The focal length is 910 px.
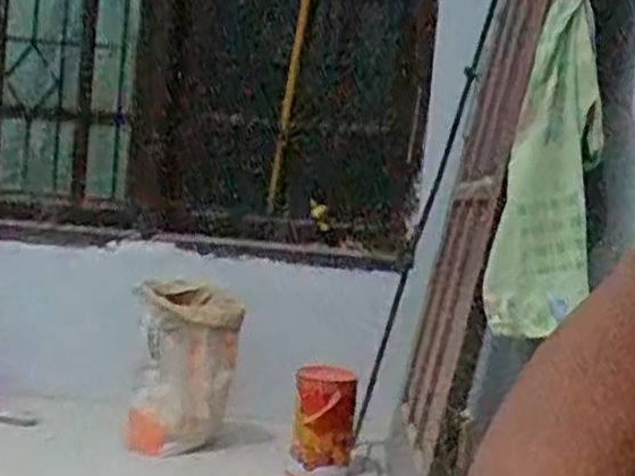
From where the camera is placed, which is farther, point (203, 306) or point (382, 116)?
point (382, 116)

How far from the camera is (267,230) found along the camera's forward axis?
92.70 inches

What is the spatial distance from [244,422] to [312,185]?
63.6cm

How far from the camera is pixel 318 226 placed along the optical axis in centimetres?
233.0

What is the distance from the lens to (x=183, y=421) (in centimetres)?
219.0

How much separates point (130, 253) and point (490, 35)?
1.040 meters

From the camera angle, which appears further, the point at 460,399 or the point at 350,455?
the point at 350,455

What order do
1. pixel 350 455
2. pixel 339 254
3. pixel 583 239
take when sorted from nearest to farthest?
pixel 583 239 < pixel 350 455 < pixel 339 254

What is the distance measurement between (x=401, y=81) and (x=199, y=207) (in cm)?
67.4

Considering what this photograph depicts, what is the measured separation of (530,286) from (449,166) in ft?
2.586

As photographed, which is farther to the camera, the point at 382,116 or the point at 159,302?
the point at 382,116

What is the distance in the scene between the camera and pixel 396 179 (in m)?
2.501

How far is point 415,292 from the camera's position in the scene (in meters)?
2.297

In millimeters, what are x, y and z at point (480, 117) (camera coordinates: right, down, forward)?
(355, -264, 1987)

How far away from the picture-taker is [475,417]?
1527 millimetres

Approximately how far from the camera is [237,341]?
2220mm

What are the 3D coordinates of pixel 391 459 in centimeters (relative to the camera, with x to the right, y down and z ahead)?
(17.2, 51.4, 210.2)

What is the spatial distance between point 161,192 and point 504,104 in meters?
0.912

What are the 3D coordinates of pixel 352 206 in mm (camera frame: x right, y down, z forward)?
(89, -80, 2337)

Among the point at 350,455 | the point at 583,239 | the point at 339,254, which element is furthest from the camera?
the point at 339,254

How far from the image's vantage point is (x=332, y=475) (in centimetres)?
208.7

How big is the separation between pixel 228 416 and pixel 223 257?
40.0cm

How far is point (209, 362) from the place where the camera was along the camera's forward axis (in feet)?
7.100
